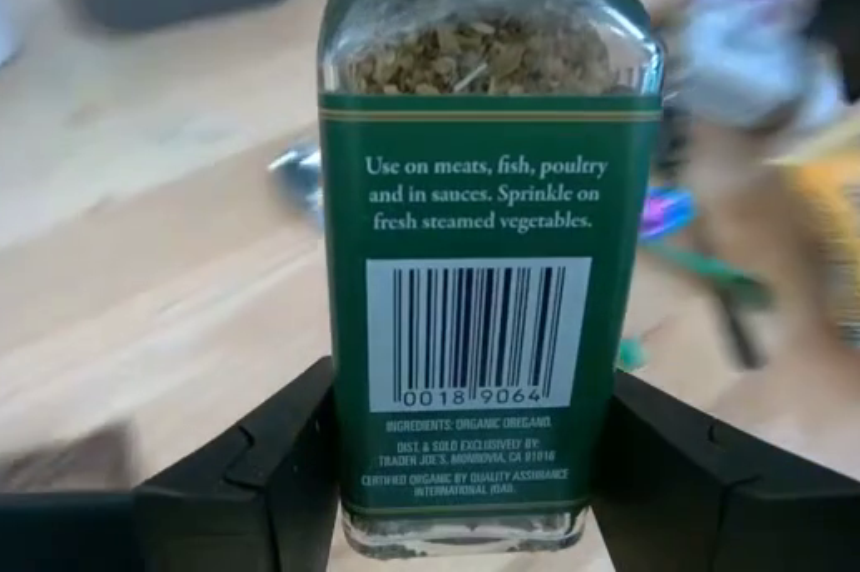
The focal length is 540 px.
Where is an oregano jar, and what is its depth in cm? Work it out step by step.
Position in the image: (479, 258)
Edges: (326, 266), (631, 266)
Size in pixels = 631 - 326 = 305 px
Actual size ≈ 4.0 cm
Depth = focal length · actual size / size in pixels = 540 · 4.0 / 305 = 7.1 cm
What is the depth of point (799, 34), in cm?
33.1
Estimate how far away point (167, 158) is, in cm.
27.0
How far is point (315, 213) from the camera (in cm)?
27.6
